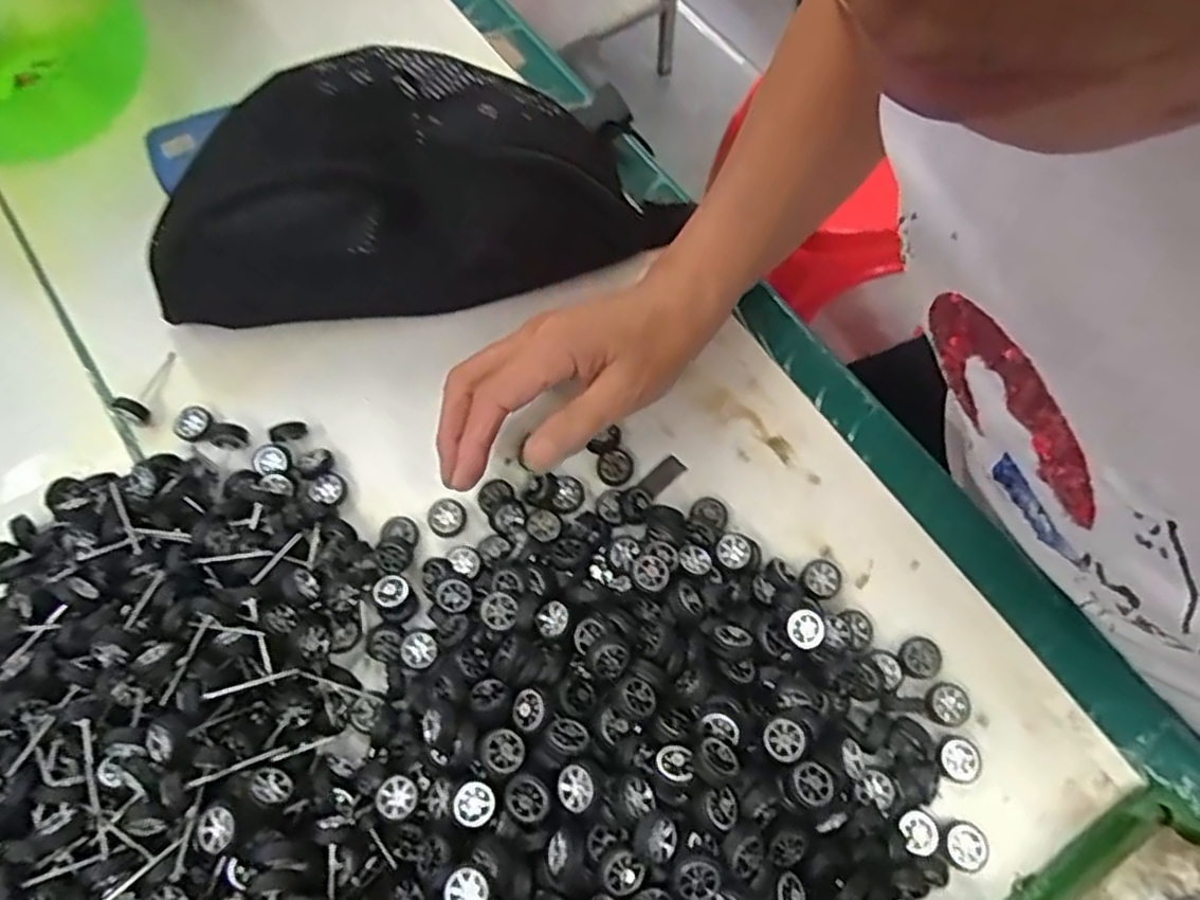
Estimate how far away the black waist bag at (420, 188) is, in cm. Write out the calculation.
Endpoints: (147, 248), (693, 213)
True span: about 31.4 cm
Span in pixels = sqrt((693 - 147)^2 + (248 - 213)^2) = 547 px
Focal length: about 760 px
Depth = focal length * true span / span in pixels = 760 * 31.4 / 547 = 43.6 cm
